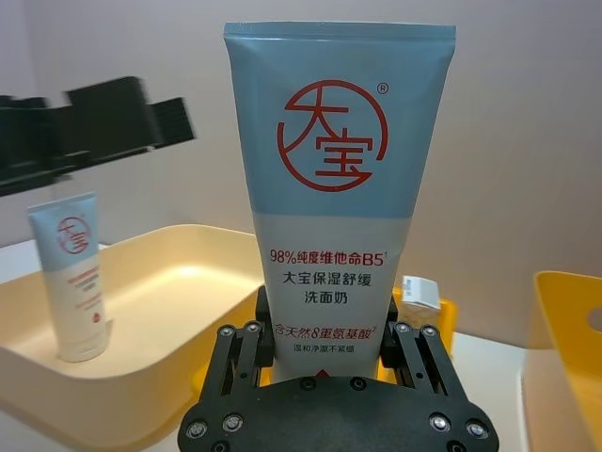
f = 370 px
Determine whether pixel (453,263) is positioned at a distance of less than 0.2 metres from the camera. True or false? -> false
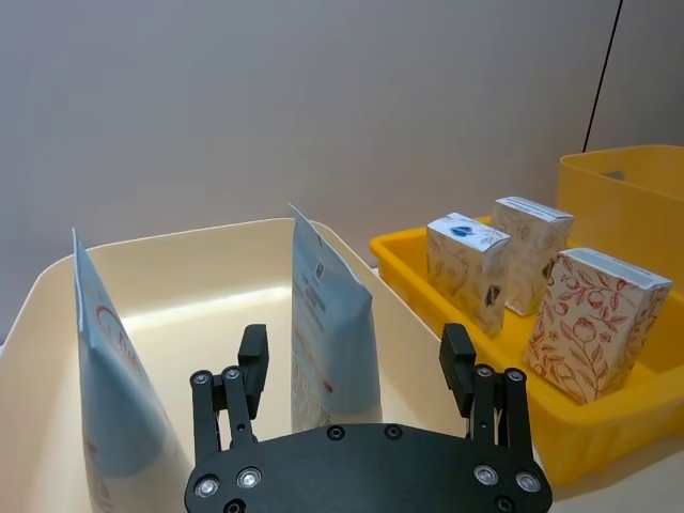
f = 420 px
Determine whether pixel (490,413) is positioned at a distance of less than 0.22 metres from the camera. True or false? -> true
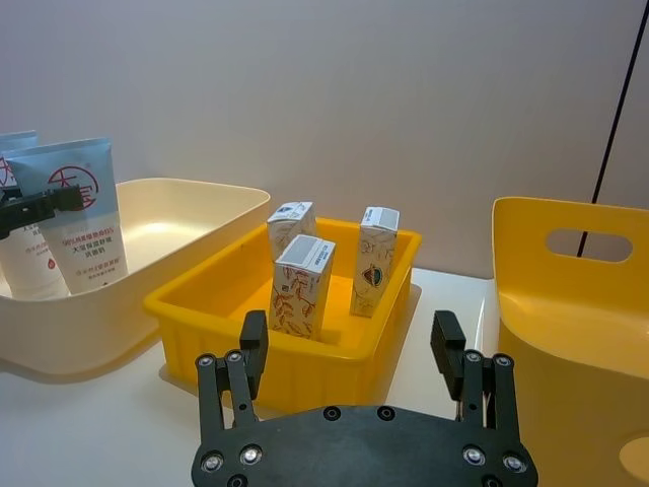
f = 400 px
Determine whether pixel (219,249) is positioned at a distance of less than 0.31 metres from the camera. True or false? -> false
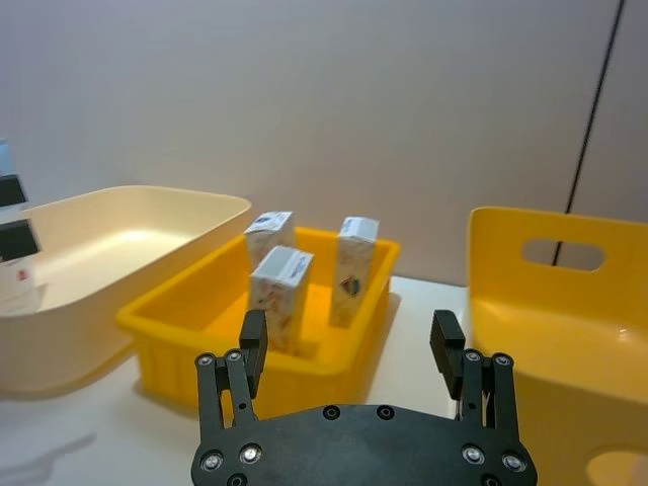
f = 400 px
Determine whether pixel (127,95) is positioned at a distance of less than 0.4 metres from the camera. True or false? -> false
